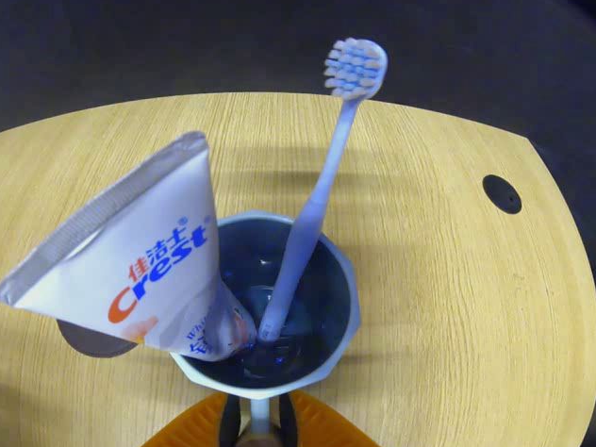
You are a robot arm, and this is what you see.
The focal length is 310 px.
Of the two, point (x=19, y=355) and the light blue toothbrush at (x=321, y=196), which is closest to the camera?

That's the light blue toothbrush at (x=321, y=196).

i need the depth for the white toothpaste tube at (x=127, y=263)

Depth: 5.1 cm.

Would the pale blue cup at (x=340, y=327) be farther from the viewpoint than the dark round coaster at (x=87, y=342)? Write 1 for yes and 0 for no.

0

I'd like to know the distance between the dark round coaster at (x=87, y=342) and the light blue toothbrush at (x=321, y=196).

Close to 20.2 cm.

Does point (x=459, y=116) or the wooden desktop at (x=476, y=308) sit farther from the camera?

Point (x=459, y=116), by depth.

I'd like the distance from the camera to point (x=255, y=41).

Its depth is about 25.7 cm.

